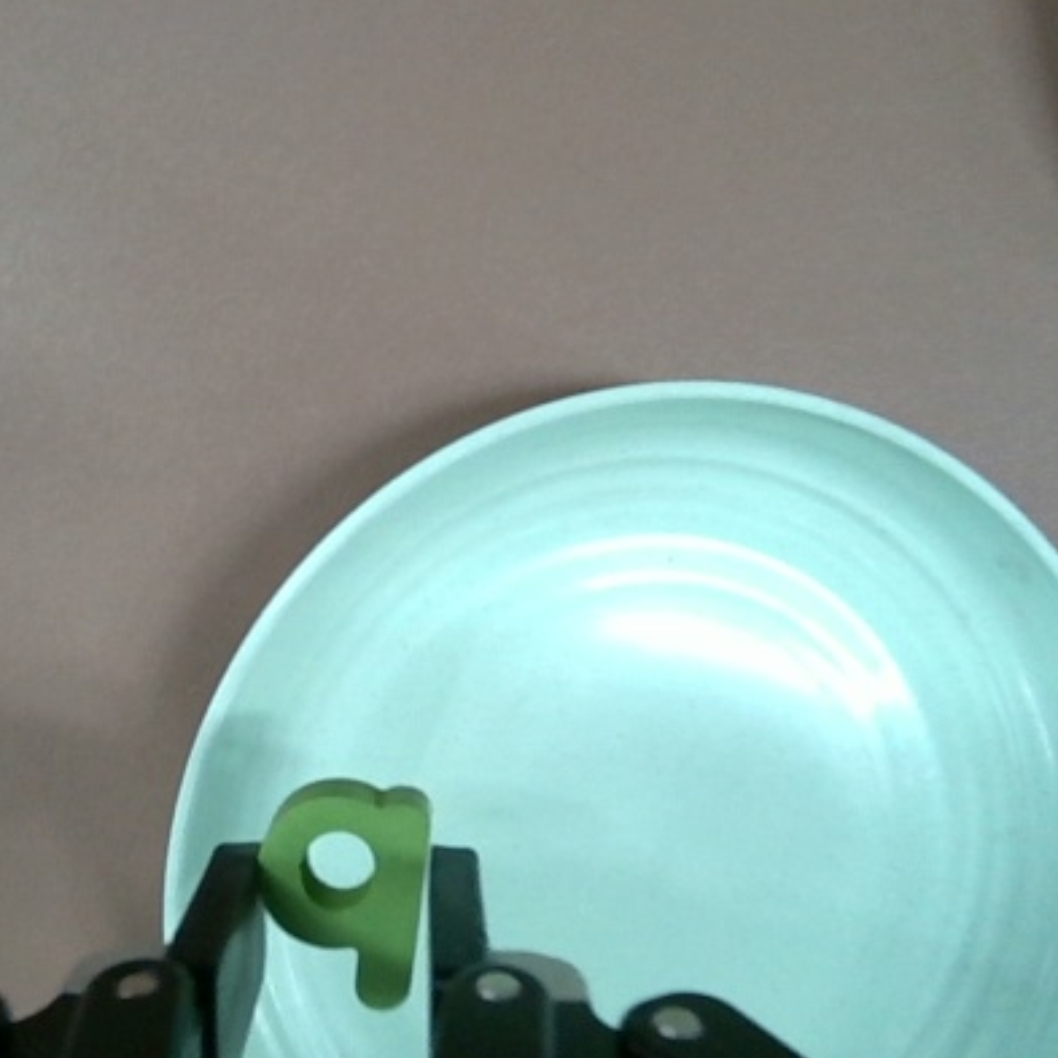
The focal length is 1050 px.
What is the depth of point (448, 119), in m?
0.211
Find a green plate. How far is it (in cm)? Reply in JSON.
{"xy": [768, 714], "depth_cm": 22.2}
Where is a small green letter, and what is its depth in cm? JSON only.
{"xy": [375, 916], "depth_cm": 15.0}
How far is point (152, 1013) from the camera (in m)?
0.114
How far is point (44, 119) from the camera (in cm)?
20.1
